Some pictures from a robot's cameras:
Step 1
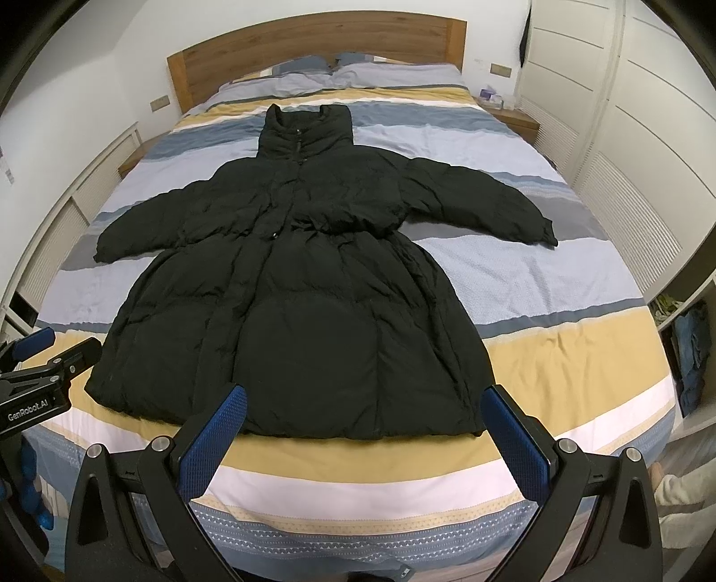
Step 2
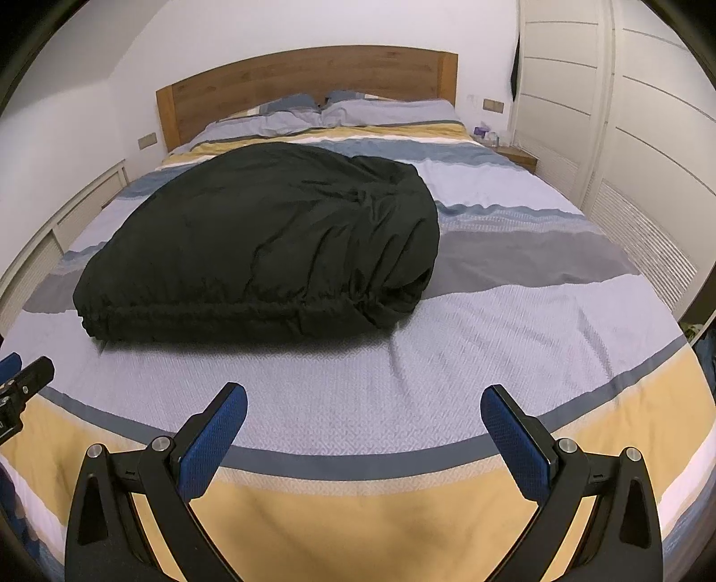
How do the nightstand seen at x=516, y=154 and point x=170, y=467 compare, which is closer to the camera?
point x=170, y=467
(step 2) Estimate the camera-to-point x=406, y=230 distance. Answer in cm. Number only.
25.2
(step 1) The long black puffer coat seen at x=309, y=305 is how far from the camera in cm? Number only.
34.0
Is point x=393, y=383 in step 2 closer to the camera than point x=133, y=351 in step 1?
yes
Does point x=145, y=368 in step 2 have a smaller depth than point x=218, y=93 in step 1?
yes
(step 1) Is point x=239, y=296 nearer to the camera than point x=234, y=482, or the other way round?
point x=234, y=482
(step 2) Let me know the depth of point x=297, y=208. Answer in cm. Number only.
25.4
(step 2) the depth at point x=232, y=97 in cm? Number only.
110.2
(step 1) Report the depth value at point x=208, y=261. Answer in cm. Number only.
38.6
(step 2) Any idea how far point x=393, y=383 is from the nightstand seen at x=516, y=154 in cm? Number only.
166.7
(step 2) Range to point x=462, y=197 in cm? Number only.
55.5
